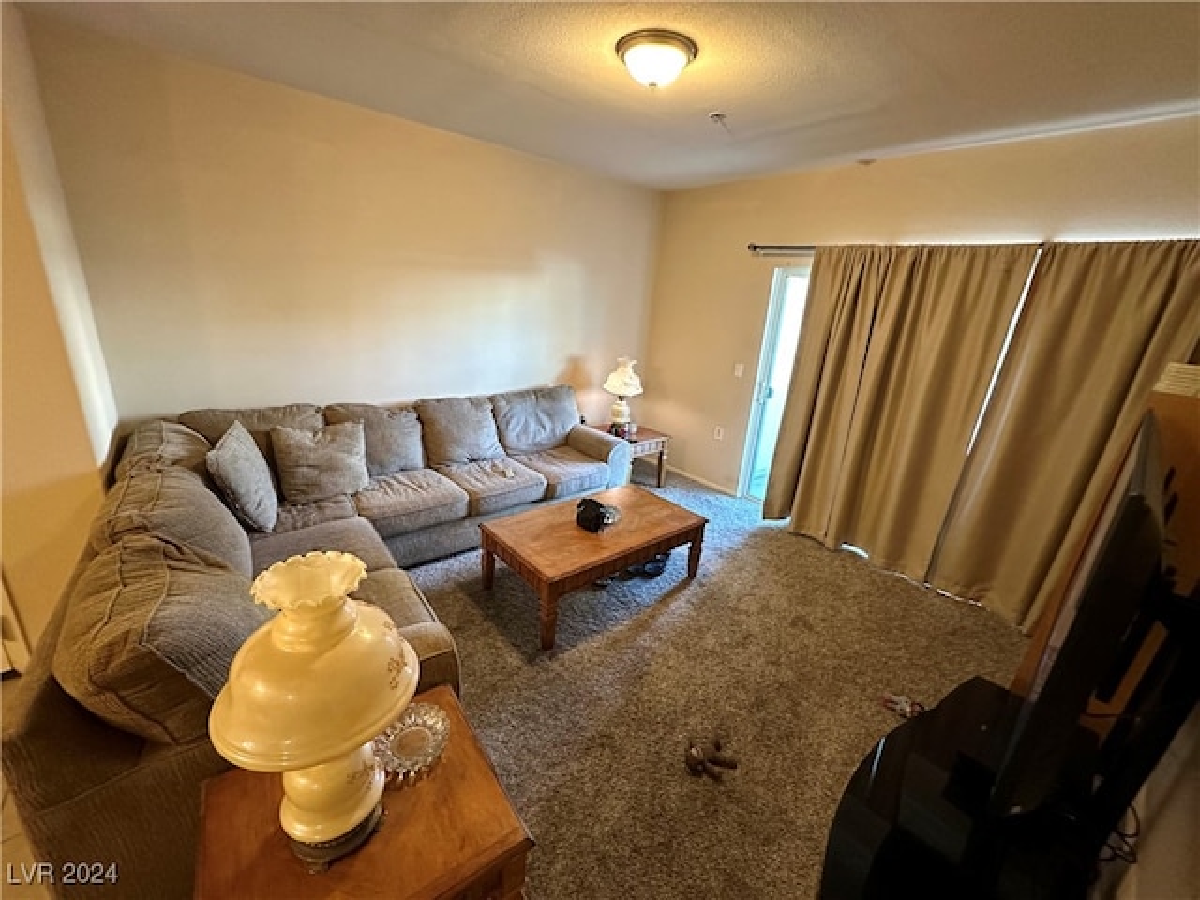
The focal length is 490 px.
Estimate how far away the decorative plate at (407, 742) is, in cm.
114.0
